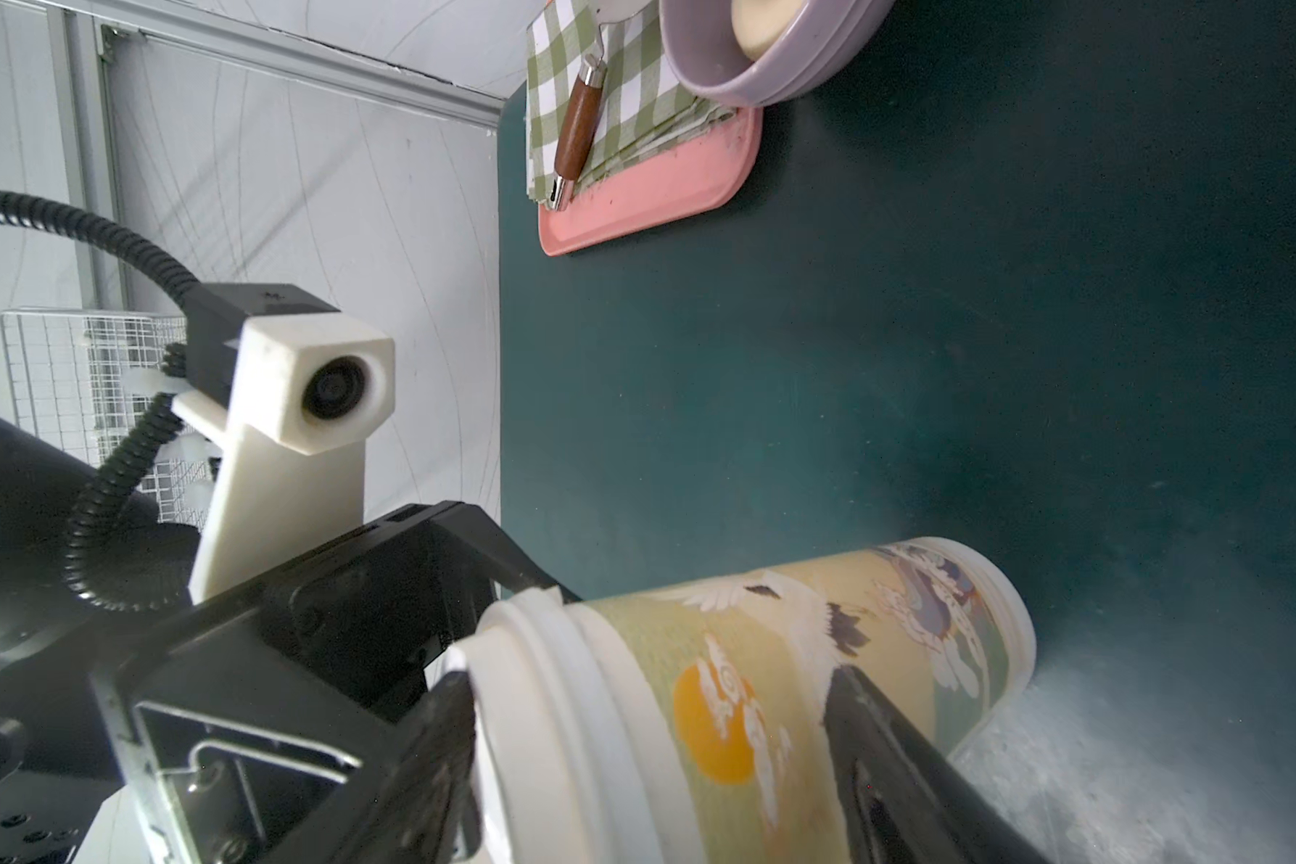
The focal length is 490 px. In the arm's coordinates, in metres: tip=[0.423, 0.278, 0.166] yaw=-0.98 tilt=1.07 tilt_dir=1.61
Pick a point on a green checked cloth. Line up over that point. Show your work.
Green checked cloth: at (632, 94)
Where the gripper would land: (994, 581)
Error right in the picture ≈ -0.219 m
Error up in the picture ≈ 0.283 m
Picture right, in the arm's axes = (cos(yaw), sin(yaw)) = (cos(-0.98), sin(-0.98)) = (0.557, -0.830)
Picture up, in the arm's axes = (-sin(yaw), cos(yaw)) = (0.830, 0.557)
Move = error right × picture right + error up × picture up = -0.219 × (0.557, -0.830) + 0.283 × (0.830, 0.557) = (0.113, 0.339) m
New position = tip + move = (0.423, 0.278) + (0.113, 0.339) = (0.536, 0.617) m
Distance to move = √(0.113² + 0.339²) = 0.357 m
Lined up to begin with (within 0.02 m)? 0.357 ≥ 0.02, so no
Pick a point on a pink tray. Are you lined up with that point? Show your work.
Pink tray: at (653, 207)
Where the gripper would land: (994, 581)
Error right in the picture ≈ -0.201 m
Error up in the picture ≈ 0.200 m
Picture right, in the arm's axes = (cos(yaw), sin(yaw)) = (cos(-0.98), sin(-0.98)) = (0.557, -0.830)
Picture up, in the arm's axes = (-sin(yaw), cos(yaw)) = (0.830, 0.557)
Move = error right × picture right + error up × picture up = -0.201 × (0.557, -0.830) + 0.200 × (0.830, 0.557) = (0.054, 0.278) m
New position = tip + move = (0.423, 0.278) + (0.054, 0.278) = (0.477, 0.556) m
Distance to move = √(0.054² + 0.278²) = 0.283 m
Lined up (within 0.02 m)? 0.283 ≥ 0.02, so no
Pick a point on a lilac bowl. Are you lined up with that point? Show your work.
Lilac bowl: at (761, 72)
Where the gripper would land: (994, 581)
Error right in the picture ≈ -0.055 m
Error up in the picture ≈ 0.185 m
Picture right, in the arm's axes = (cos(yaw), sin(yaw)) = (cos(-0.98), sin(-0.98)) = (0.557, -0.830)
Picture up, in the arm's axes = (-sin(yaw), cos(yaw)) = (0.830, 0.557)
Move = error right × picture right + error up × picture up = -0.055 × (0.557, -0.830) + 0.185 × (0.830, 0.557) = (0.123, 0.149) m
New position = tip + move = (0.423, 0.278) + (0.123, 0.149) = (0.546, 0.427) m
Distance to move = √(0.123² + 0.149²) = 0.193 m
Lined up (within 0.02 m)? 0.193 ≥ 0.02, so no
